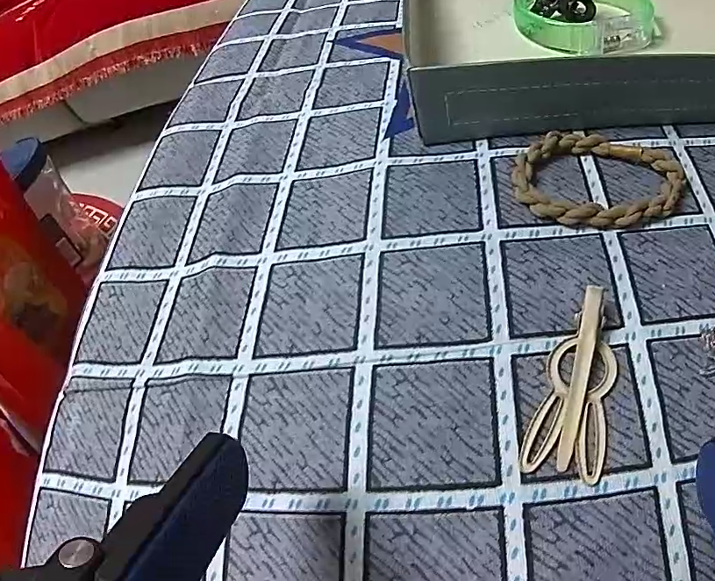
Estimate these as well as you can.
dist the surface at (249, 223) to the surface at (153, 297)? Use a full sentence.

The surface at (249, 223) and the surface at (153, 297) are 4.6 centimeters apart.

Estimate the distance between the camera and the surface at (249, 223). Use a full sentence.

Measured from the camera, the surface at (249, 223) is 20.4 centimeters away.

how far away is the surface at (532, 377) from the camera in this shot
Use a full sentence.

In camera coordinates, the surface at (532, 377) has a depth of 14.0 centimeters.

